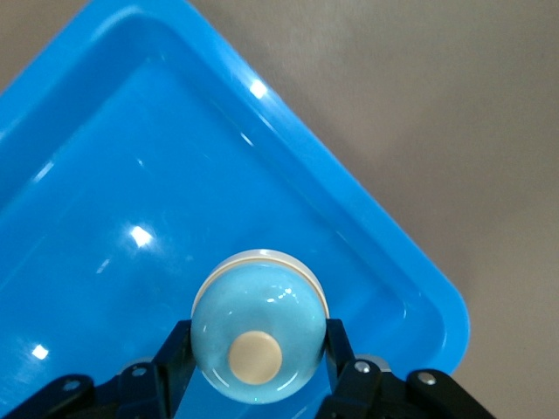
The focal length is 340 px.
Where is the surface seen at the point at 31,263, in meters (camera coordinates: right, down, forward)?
(-0.149, 0.031, 0.199)

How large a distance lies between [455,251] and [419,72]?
111 mm

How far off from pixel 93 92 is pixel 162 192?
63 mm

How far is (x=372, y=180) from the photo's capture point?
0.203 metres

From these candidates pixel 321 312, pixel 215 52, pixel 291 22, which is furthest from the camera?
pixel 291 22

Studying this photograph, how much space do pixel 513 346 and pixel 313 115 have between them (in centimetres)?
19.8

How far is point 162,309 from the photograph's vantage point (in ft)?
0.679

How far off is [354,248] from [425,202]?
53 mm

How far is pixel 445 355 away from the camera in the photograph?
18.5 centimetres

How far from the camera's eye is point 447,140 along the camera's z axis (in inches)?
7.96

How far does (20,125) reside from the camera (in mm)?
162

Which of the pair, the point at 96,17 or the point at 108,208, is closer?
the point at 96,17

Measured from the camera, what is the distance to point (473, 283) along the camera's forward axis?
0.213 meters

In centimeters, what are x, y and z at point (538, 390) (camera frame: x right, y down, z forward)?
(17.1, 12.0, 22.4)

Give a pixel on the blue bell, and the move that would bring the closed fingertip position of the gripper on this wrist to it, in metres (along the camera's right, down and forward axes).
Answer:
(258, 325), offset (0.002, -0.017, -0.038)

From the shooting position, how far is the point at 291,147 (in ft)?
0.553

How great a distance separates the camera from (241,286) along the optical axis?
5.15 inches

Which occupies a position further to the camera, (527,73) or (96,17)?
(527,73)
